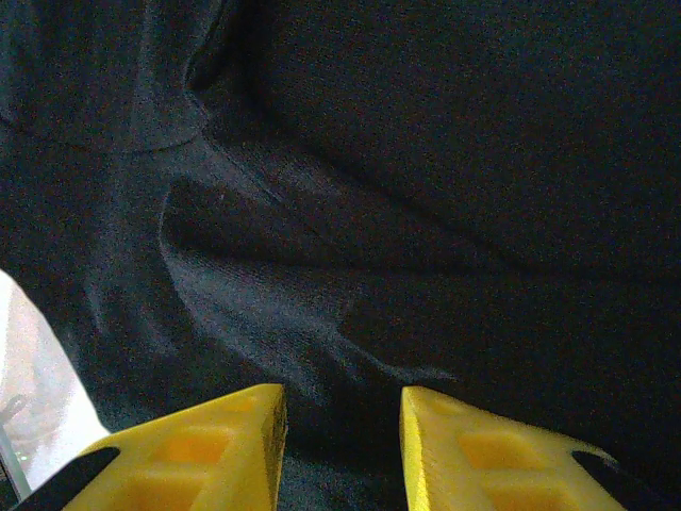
Operator: How far from the camera would you say the spot at <595, 266> is? Answer in inches. Round it.
Robot: 3 inches.
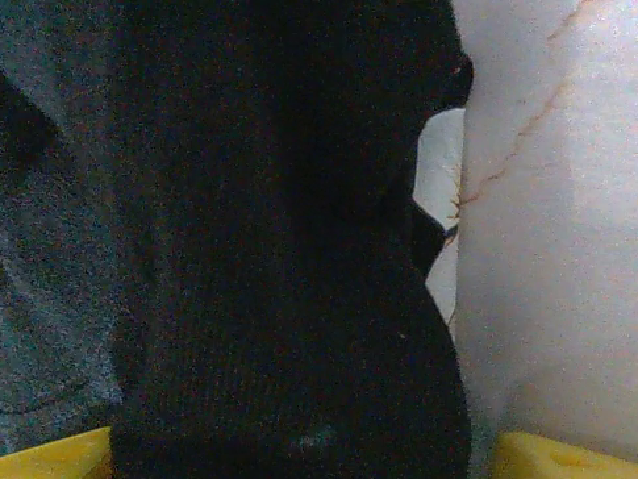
Operator: How far from the camera would you say the spot at <637, 4> is? Answer in inches. Round it.
Robot: 3 inches.
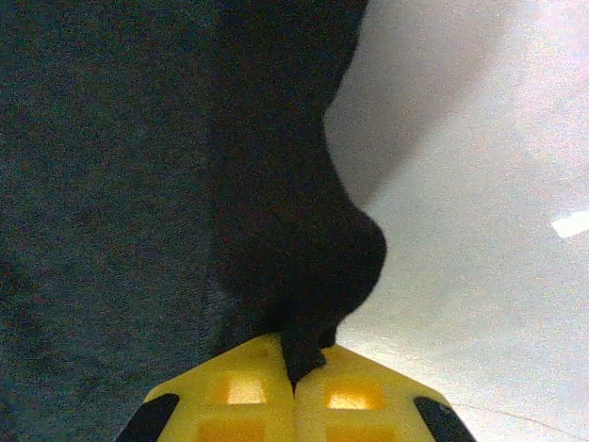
Operator: How far from the camera would you say the spot at <248, 335> is? Answer in inches. Round it.
Robot: 4 inches.
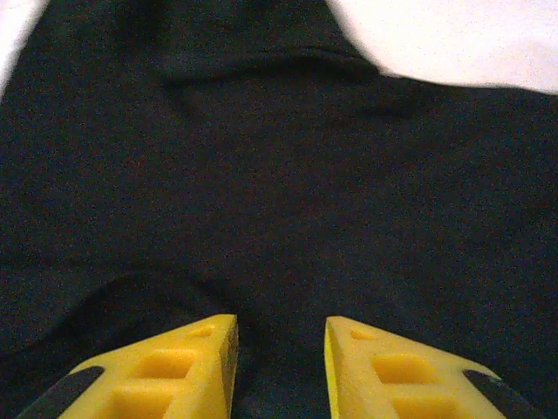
Operator: How far from the camera would you say the spot at <342, 76> is? Answer in inches. Round it.
Robot: 6 inches.
